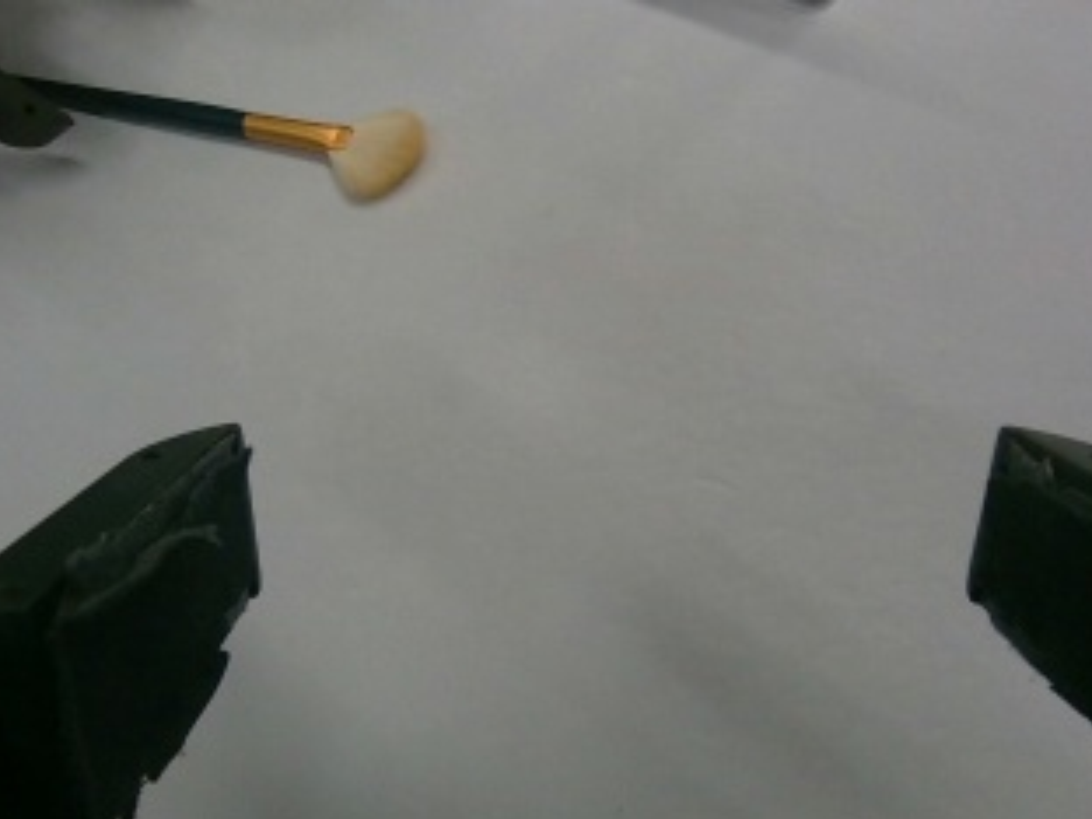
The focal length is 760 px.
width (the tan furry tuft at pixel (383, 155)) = 3.0 cm
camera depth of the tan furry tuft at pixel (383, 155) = 21.9 cm
